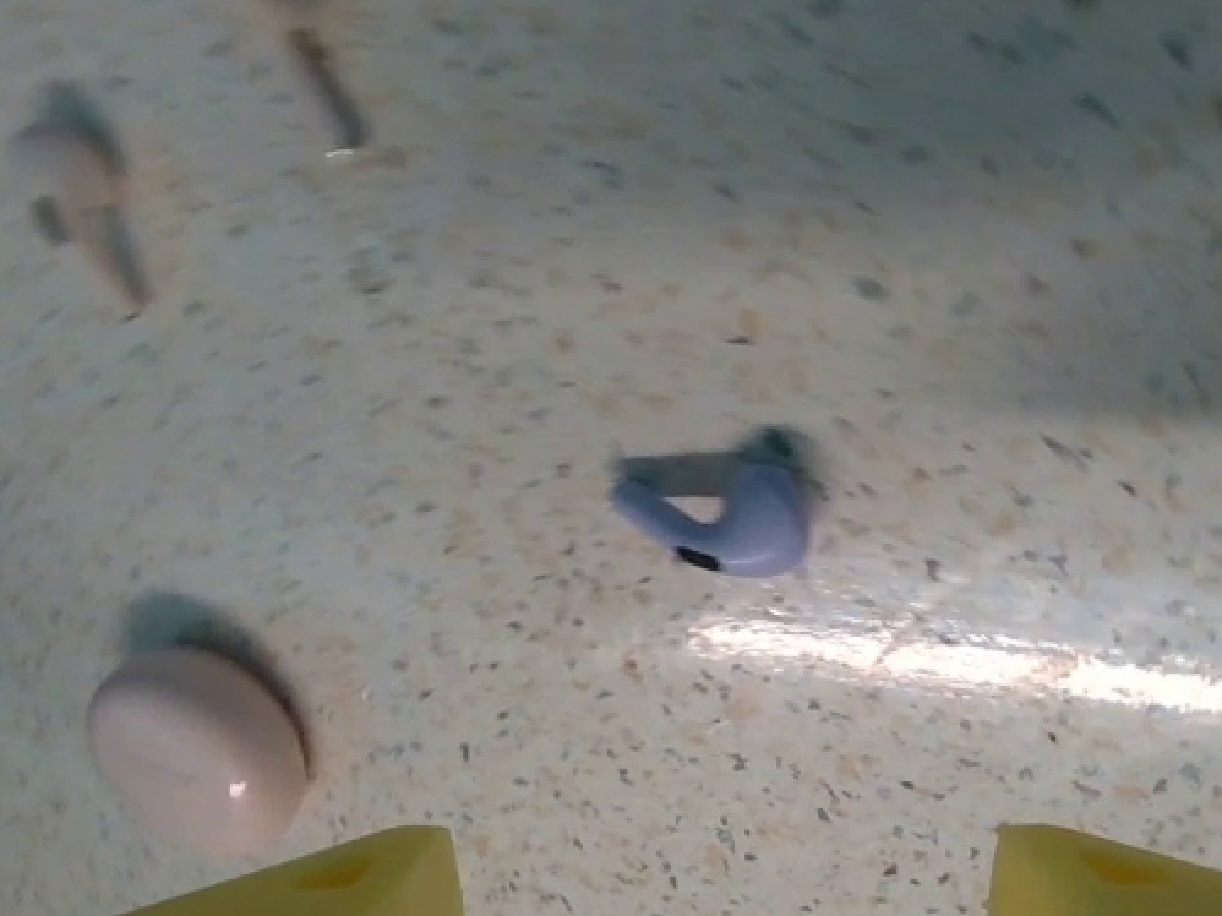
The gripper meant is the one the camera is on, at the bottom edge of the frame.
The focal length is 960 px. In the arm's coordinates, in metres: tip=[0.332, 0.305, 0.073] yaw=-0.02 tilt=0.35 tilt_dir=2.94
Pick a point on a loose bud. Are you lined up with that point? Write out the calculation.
Loose bud: at (735, 518)
Spot straight below the gripper: (858, 591)
Error right in the picture ≈ -0.018 m
Error up in the picture ≈ 0.013 m
Picture right, in the arm's axes = (cos(yaw), sin(yaw)) = (cos(-0.02), sin(-0.02)) = (1.000, -0.020)
Picture up, in the arm's axes = (-sin(yaw), cos(yaw)) = (0.020, 1.000)
Move = error right × picture right + error up × picture up = -0.018 × (1.000, -0.020) + 0.013 × (0.020, 1.000) = (-0.018, 0.013) m
New position = tip + move = (0.332, 0.305) + (-0.018, 0.013) = (0.314, 0.318) m
Length of the move = √((-0.018)² + 0.013²) = 0.022 m
Lined up (within 0.02 m)? 0.022 ≥ 0.02, so no
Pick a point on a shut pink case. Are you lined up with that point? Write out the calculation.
Shut pink case: at (197, 748)
Spot straight below the gripper: (858, 591)
Error right in the picture ≈ -0.128 m
Error up in the picture ≈ -0.048 m
Picture right, in the arm's axes = (cos(yaw), sin(yaw)) = (cos(-0.02), sin(-0.02)) = (1.000, -0.020)
Picture up, in the arm's axes = (-sin(yaw), cos(yaw)) = (0.020, 1.000)
Move = error right × picture right + error up × picture up = -0.128 × (1.000, -0.020) + (-0.048) × (0.020, 1.000) = (-0.129, -0.045) m
New position = tip + move = (0.332, 0.305) + (-0.129, -0.045) = (0.203, 0.260) m
Length of the move = √((-0.129)² + (-0.045)²) = 0.137 m
Lined up (within 0.02 m)? 0.137 ≥ 0.02, so no
